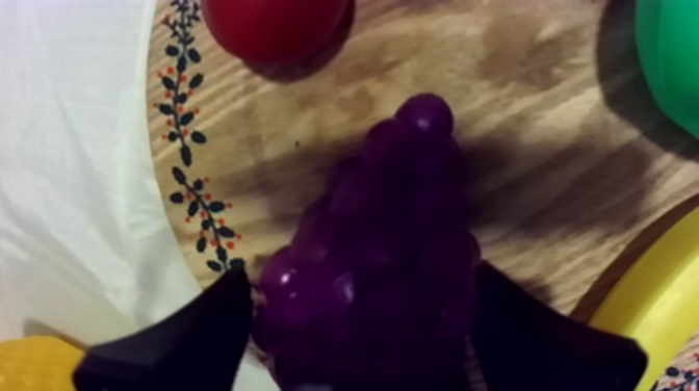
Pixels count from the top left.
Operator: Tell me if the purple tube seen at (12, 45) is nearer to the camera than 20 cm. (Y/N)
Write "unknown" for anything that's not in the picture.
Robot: unknown
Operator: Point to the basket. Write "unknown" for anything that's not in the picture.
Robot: unknown
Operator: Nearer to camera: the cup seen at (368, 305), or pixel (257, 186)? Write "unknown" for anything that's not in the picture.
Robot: unknown
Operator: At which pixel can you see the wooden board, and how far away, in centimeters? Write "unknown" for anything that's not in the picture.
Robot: (519, 113), 13.2 cm
